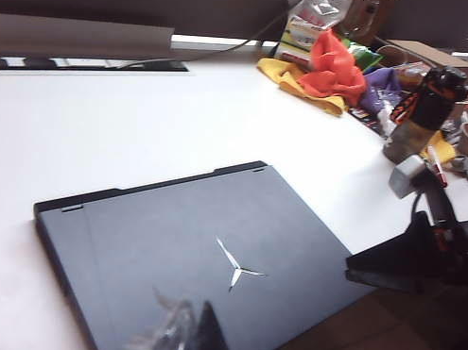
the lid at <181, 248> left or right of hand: left
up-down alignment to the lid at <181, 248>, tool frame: down: 27.1 cm
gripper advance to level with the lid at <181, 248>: 31.7 cm
